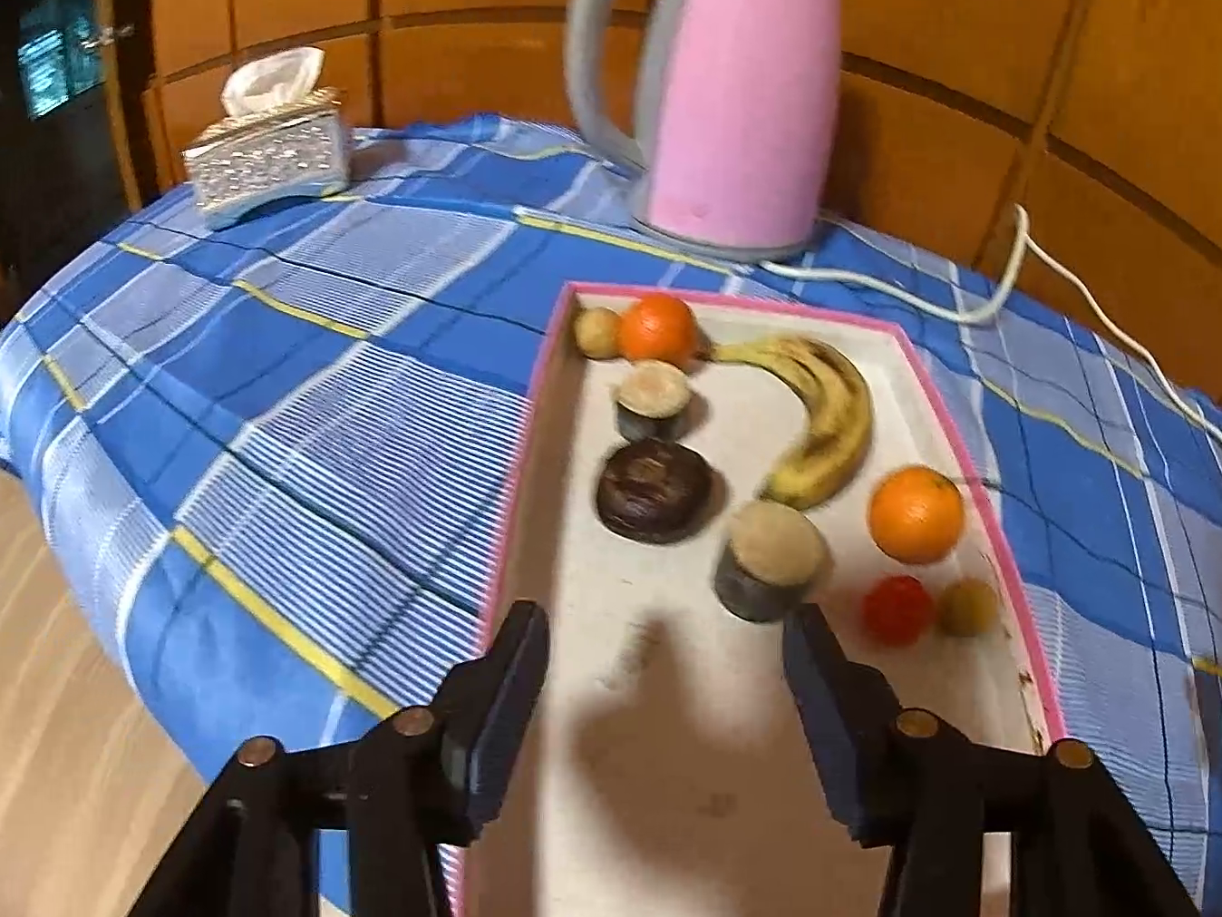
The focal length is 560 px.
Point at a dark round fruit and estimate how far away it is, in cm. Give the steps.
Position in the image: (654, 486)
Edge pixels: (598, 478), (707, 503)
Span in pixels = sqrt((707 - 598)^2 + (503 - 478)^2) = 112 px
True span ≈ 4.0 cm
Distance = focal length * true span / span in pixels = 560 * 4.0 / 112 = 20.0 cm
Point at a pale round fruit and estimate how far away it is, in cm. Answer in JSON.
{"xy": [594, 326], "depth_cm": 26.5}
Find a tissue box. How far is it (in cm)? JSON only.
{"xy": [292, 151], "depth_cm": 37.1}
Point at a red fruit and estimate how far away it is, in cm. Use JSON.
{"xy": [896, 609], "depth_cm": 17.7}
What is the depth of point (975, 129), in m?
0.383
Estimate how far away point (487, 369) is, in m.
0.270
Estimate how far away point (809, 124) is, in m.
0.305
